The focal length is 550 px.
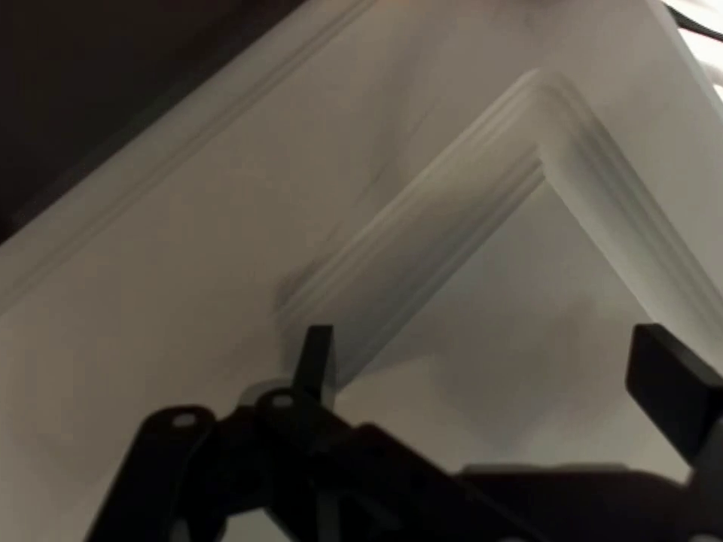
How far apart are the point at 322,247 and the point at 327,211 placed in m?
0.010

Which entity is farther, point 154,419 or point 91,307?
point 91,307

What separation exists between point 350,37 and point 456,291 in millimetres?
79

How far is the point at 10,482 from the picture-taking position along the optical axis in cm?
14.3

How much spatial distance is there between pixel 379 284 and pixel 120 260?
70 millimetres

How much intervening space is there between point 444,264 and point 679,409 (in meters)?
0.071

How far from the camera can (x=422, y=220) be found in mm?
163

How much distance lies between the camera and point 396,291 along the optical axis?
16.2 centimetres

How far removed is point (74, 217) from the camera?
5.62 inches

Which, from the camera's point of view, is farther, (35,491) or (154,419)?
(35,491)

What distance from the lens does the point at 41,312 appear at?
14.2 centimetres

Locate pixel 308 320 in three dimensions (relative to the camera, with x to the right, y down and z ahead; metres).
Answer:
(-0.015, 0.014, 0.158)

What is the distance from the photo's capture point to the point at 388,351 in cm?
16.3

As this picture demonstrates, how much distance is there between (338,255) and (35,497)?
0.101 meters

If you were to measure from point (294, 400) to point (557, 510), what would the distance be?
0.056 metres

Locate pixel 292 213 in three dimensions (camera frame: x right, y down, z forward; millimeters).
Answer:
(-19, -16, 155)

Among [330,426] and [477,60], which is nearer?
[330,426]

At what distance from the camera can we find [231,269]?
0.153 metres

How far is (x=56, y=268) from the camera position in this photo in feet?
0.467

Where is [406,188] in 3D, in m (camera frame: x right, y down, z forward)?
(0.013, -0.024, 0.161)

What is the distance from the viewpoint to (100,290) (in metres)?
0.145
